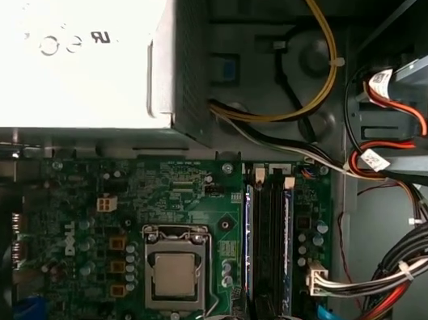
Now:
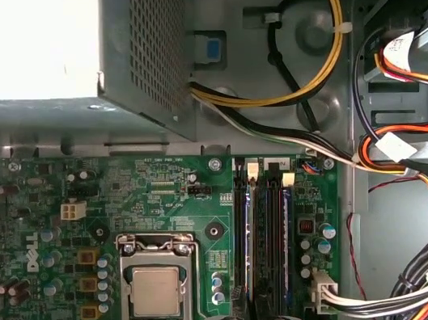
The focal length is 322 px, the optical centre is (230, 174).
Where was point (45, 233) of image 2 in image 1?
[82, 222]
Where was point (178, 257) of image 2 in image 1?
[194, 245]
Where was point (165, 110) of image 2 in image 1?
[196, 126]
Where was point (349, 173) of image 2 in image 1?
[341, 178]
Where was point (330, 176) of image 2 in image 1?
[325, 181]
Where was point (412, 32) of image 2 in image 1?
[391, 69]
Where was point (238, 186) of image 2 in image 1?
[247, 187]
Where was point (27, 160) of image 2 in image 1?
[68, 160]
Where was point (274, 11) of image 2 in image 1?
[281, 40]
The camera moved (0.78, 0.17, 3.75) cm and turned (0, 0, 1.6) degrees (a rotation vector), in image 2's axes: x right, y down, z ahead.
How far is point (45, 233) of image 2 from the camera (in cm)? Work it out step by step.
In image 1: (82, 222)
Lens distortion: small
With the camera's turn undone = (82, 222) rotated by (0, 0, -1.6) degrees = (83, 226)
Parallax in x = 83 − 45 = 38 px
Pixels from centre = 83 − 230 = -147 px
Depth = (focal length × move right − pixels from centre × move ahead) ÷ parallax = (322 × 0.78 − (-147) × 3.75) ÷ 38 = (251.16 − (-551.25)) ÷ 38 = 802.41 ÷ 38 = 21.1 cm
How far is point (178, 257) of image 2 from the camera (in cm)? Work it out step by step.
In image 1: (194, 245)
Lens distortion: small
With the camera's turn undone = (194, 245) rotated by (0, 0, -1.6) degrees = (196, 246)
Parallax in x = 196 − 178 = 18 px
Pixels from centre = 196 − 230 = -34 px
Depth = (focal length × move right − pixels from centre × move ahead) ÷ parallax = (322 × 0.78 − (-34) × 3.75) ÷ 18 = (251.16 − (-127.5)) ÷ 18 = 378.66 ÷ 18 = 21.0 cm
